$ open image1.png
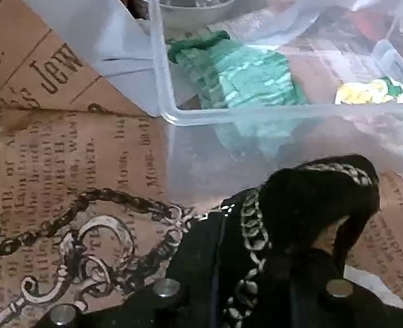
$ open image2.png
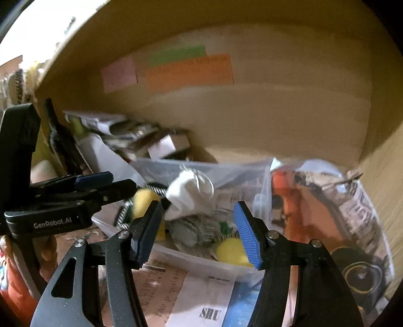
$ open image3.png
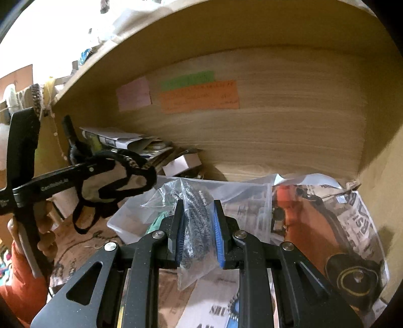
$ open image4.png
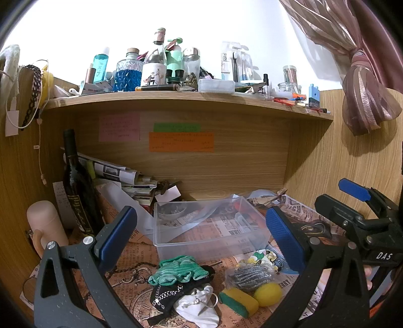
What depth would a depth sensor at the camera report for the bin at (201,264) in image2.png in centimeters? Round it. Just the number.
13
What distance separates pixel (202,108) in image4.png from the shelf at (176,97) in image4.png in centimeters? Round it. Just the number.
15
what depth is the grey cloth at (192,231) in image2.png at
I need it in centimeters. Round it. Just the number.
18
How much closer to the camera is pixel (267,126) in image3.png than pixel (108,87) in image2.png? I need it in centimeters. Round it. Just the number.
7
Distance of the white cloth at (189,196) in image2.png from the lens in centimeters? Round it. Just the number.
19
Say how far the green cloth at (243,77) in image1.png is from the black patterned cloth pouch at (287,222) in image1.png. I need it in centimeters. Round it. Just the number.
14
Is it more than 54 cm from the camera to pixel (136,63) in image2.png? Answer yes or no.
No.
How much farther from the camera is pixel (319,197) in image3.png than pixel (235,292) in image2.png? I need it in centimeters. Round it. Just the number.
15
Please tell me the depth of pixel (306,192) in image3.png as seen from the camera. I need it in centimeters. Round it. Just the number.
32
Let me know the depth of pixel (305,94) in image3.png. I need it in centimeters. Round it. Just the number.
23
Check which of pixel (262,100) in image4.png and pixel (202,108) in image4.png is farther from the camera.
pixel (202,108) in image4.png
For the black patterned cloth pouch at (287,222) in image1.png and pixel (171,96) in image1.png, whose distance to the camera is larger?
pixel (171,96) in image1.png
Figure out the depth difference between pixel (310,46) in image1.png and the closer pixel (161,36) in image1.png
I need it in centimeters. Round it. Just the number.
15
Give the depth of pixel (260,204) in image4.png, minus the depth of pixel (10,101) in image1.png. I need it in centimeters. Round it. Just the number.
37
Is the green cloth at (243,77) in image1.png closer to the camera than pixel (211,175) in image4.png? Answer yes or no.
Yes.
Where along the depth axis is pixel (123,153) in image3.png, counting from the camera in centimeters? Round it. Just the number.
18
